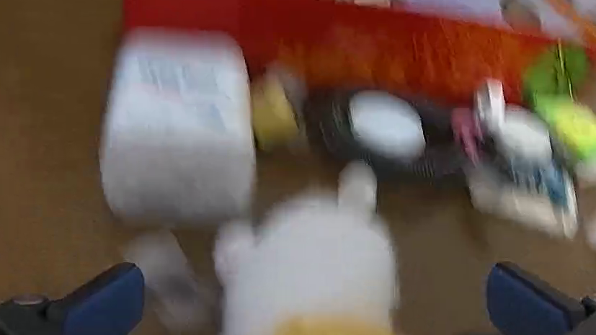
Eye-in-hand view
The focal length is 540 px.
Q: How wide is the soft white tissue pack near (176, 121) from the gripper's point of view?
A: 6.1 centimetres
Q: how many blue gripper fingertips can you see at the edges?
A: there are two of them, one on each side.
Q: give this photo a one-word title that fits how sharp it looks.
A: blurry
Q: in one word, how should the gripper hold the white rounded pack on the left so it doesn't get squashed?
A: gently
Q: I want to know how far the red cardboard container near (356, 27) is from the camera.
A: 29.3 centimetres
